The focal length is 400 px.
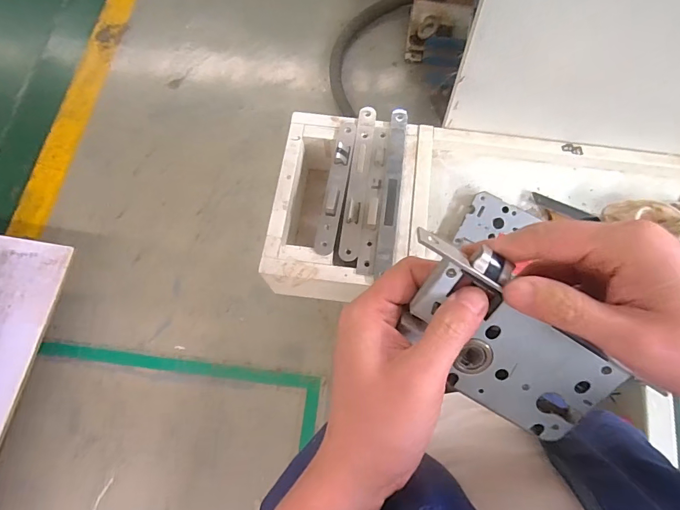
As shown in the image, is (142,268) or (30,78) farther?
(30,78)

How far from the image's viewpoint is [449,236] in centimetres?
50.5

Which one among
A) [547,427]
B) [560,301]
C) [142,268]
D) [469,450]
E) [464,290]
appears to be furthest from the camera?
[142,268]

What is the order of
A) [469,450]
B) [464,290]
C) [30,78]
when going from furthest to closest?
1. [30,78]
2. [469,450]
3. [464,290]

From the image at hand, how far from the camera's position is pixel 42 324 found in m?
1.568

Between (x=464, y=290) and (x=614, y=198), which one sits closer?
(x=464, y=290)

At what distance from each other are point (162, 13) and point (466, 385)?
8.004 feet

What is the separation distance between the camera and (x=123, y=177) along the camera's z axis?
182.4cm

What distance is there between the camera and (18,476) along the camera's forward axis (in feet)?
4.929

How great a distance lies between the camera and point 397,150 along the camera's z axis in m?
0.487

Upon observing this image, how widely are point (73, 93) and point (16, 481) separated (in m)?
1.579

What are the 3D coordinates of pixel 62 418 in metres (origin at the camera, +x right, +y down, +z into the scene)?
(-1.028, 0.609, 1.585)

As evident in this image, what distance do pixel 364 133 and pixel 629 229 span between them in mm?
366

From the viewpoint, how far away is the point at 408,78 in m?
1.981

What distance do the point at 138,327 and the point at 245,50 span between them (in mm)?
1421

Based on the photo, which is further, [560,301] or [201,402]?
[201,402]

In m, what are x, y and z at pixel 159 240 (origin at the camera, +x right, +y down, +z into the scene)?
(-0.766, -0.062, 1.792)

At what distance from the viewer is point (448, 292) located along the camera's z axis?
220 millimetres

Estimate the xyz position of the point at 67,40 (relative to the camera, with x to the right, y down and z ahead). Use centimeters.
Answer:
(-125.4, -99.7, 197.2)

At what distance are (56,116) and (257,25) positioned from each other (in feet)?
3.407

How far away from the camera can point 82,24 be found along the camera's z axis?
210.6 cm

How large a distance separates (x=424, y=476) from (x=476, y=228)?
12.84 inches

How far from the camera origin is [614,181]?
1.646ft
